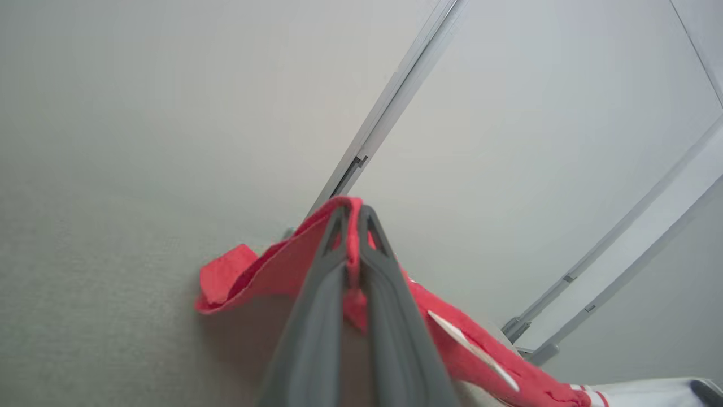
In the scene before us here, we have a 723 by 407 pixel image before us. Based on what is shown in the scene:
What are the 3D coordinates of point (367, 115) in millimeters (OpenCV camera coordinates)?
(20, -187, 632)

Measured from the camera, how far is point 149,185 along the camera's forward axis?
0.60 meters

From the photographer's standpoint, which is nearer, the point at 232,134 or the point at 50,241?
the point at 50,241

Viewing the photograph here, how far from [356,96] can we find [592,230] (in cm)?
103.8

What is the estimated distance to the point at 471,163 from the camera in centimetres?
75.4

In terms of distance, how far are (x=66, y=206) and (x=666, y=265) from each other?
1.69m

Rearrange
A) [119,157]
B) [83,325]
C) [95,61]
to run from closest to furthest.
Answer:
[83,325], [95,61], [119,157]

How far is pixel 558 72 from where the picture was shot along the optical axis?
26.74 inches

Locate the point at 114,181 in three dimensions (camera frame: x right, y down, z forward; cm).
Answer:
(-52.2, -3.3, 57.3)

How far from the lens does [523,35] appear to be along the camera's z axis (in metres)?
0.62

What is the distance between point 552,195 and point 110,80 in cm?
116.9

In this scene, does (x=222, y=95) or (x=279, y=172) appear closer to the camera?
(x=222, y=95)

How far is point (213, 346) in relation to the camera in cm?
23.7

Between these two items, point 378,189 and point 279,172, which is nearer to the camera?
point 279,172

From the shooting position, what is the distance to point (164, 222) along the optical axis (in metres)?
0.34

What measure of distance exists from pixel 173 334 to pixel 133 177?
0.51m

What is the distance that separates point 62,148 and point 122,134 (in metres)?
0.12

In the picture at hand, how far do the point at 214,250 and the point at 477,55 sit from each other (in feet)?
2.15

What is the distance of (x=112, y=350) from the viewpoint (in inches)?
7.69

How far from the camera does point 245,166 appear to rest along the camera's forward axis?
625mm

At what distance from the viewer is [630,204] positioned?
3.252 ft

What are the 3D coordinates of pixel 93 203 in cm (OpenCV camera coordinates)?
(-29.8, 0.8, 30.0)

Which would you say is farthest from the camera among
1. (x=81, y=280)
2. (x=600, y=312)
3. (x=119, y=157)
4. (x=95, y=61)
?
(x=600, y=312)
